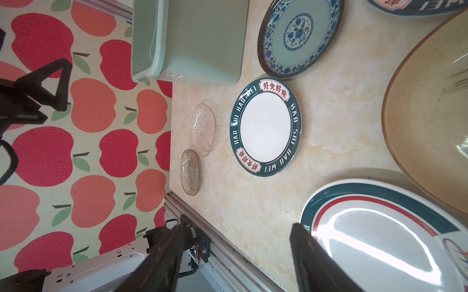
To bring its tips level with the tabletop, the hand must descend 8.0 in.
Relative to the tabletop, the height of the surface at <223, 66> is 2.1 in.
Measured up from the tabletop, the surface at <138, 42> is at 7.1 in.
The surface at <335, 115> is 0.0 in above the tabletop.
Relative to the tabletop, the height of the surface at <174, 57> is 6.4 in.
